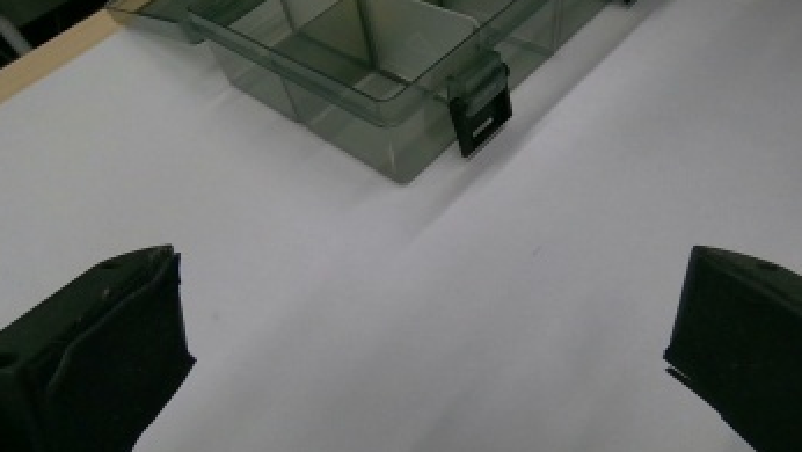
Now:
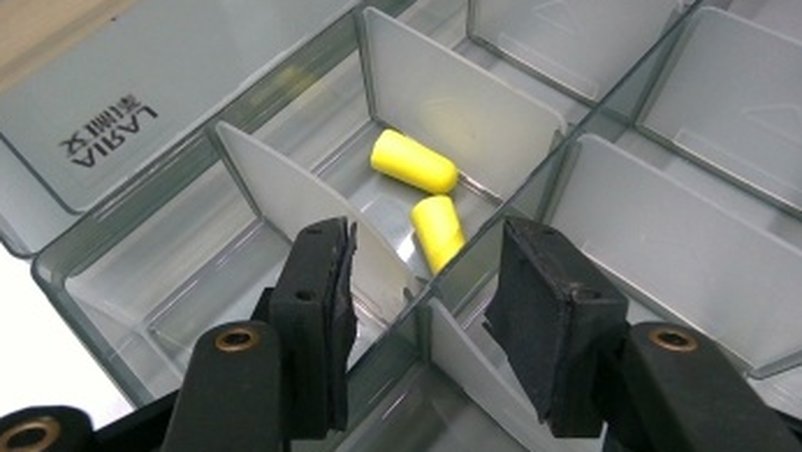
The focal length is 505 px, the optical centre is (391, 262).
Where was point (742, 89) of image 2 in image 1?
out of view
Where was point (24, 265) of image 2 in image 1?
[165, 72]
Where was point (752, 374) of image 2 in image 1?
[549, 52]
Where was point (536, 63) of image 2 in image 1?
out of view
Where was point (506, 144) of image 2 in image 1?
out of view
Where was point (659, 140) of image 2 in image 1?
out of view
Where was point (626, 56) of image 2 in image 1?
out of view
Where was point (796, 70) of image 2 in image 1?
out of view
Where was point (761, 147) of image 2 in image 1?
out of view
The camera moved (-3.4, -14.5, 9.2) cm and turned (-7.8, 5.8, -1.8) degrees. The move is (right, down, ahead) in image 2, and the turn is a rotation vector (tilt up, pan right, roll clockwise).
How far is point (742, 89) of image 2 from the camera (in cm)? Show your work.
Match in image 1: out of view, so can't triangulate
Depth ≈ 12.3 cm
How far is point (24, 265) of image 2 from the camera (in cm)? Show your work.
Match in image 1: (165, 72)
Lens distortion: small
With the camera's turn undone = (165, 72) rotated by (7.8, -5.8, 1.8) degrees = (90, -34)
Shift in y = -34 - 265 = -299 px
Pixels from centre = -34 - 262 = -296 px
Depth = (focal length × move down - pixels from centre × move ahead) / shift = (505 × (-14.5) - (-296) × 9.2) / (-299) = (-7322.5 - (-2723.2)) / (-299) = -4599.3 / (-299) = 15.4 cm
